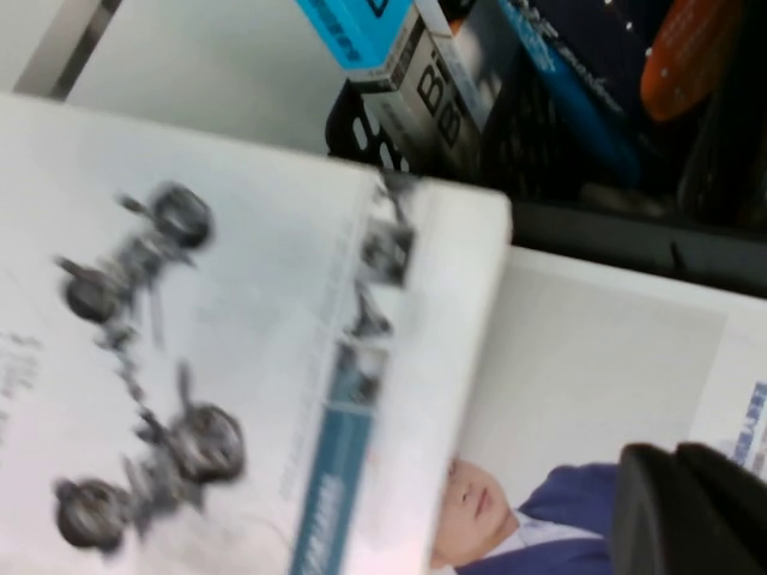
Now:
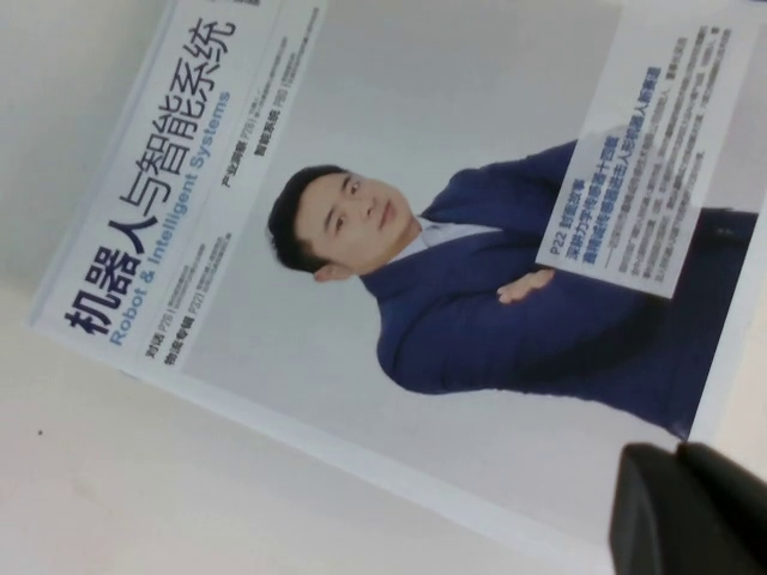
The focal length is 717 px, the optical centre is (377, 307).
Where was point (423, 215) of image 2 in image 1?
[521, 509]
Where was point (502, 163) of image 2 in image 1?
[603, 464]
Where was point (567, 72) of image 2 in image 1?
[669, 376]
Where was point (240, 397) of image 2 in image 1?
out of view
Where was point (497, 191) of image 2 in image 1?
[598, 493]
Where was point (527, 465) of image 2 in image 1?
out of view
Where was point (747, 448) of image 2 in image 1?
out of view
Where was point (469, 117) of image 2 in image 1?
[568, 410]
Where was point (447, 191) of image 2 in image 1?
[545, 485]
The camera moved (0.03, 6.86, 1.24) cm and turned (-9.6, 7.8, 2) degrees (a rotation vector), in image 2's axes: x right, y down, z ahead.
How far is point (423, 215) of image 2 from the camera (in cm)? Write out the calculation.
Same point in image 1: (521, 509)
Lens distortion: small
With the camera's turn undone = (521, 509) rotated by (9.6, -7.8, -2) degrees = (423, 378)
Parallax in y = 378 - 215 = 163 px
Pixels from centre = 378 - 307 = 71 px
Depth = (focal length * move down - pixels from centre * move ahead) / parallax = (717 * 6.86 - 71 * 1.24) / 163 = (4918.62 - 88.04) / 163 = 4830.58 / 163 = 29.6 cm
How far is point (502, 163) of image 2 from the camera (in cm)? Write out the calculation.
Same point in image 1: (603, 464)
Lens distortion: small
With the camera's turn undone = (603, 464) rotated by (9.6, -7.8, -2) degrees = (499, 332)
Parallax in y = 332 - 163 = 169 px
Pixels from centre = 332 - 307 = 25 px
Depth = (focal length * move down - pixels from centre * move ahead) / parallax = (717 * 6.86 - 25 * 1.24) / 169 = (4918.62 - 31) / 169 = 4887.62 / 169 = 28.9 cm
